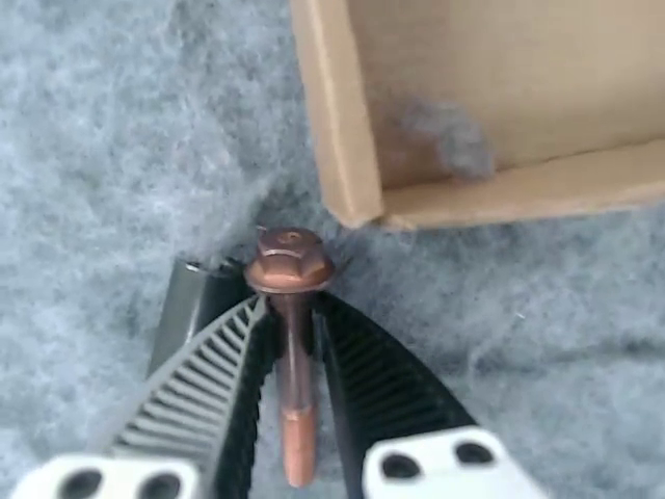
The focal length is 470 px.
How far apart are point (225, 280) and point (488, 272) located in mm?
71

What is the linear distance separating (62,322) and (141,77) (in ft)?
0.213

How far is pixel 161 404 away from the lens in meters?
0.087

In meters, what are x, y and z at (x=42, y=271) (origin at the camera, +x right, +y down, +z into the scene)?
(-0.070, 0.006, 0.117)

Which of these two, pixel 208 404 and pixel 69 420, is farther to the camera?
pixel 69 420

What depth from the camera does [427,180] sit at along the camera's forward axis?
0.121 metres

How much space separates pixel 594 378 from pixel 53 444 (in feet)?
0.515

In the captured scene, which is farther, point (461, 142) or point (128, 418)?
point (461, 142)

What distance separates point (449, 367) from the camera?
13.6 cm

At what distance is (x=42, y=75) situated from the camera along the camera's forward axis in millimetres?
104

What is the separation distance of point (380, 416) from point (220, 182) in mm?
65

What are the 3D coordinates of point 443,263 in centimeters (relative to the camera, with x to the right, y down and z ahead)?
(3.2, 0.4, 12.8)

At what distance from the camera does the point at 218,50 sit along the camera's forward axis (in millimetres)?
107

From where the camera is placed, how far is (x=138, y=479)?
0.228 feet

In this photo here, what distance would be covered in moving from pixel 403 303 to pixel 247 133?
0.200 ft

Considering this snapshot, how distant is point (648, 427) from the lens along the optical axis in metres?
0.149

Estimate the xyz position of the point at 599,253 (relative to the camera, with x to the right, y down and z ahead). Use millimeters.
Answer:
(76, 1, 131)

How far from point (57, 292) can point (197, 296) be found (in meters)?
0.039

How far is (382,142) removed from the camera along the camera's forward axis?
0.390 ft

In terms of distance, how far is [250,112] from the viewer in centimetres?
11.2
